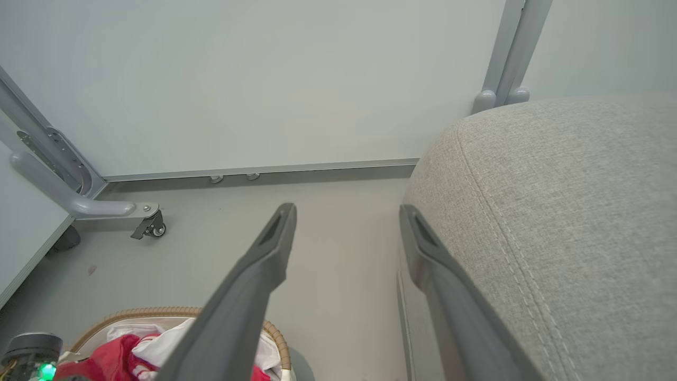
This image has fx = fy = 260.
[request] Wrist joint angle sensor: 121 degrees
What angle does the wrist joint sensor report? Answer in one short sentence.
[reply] The wrist joint sensor reports 121 degrees.
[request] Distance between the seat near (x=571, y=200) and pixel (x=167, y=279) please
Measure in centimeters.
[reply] 65.0cm
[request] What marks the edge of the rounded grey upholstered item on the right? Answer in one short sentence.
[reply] A line of stitching runs along its edge.
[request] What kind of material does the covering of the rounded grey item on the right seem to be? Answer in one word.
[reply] Fabric
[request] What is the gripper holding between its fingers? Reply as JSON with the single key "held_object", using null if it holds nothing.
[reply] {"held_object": null}
